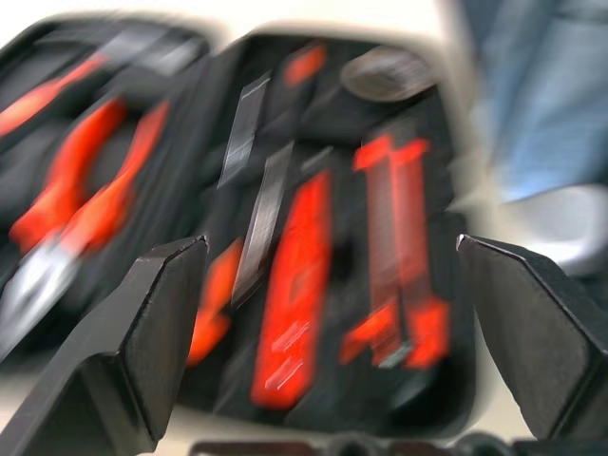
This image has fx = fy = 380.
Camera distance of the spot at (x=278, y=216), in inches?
7.1 inches

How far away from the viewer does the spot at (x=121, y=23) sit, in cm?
26.2 centimeters

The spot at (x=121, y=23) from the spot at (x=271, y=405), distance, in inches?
10.7 inches

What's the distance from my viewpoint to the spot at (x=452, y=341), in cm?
14.8 centimeters

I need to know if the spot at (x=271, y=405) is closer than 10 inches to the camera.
Yep

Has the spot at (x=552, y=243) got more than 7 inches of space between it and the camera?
Yep

